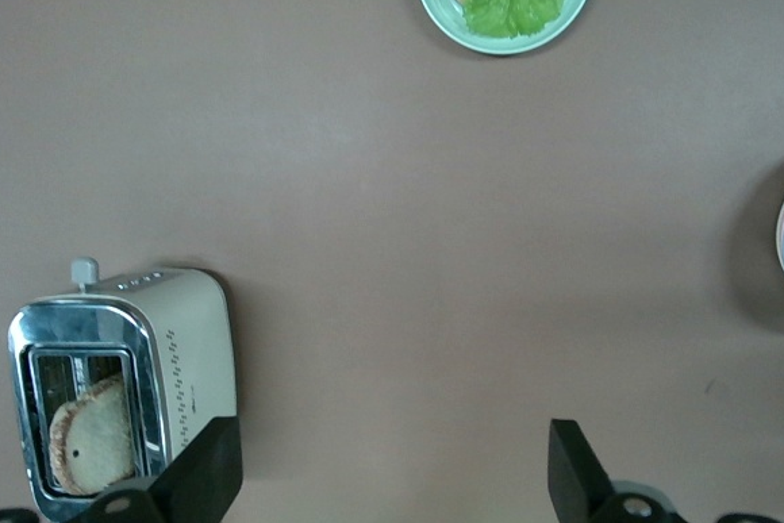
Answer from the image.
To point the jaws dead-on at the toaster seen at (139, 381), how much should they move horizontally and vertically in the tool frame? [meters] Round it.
Shift 0.27 meters to the left and 0.09 meters down.
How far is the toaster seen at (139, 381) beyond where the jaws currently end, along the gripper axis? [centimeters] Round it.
Close to 33 centimeters.
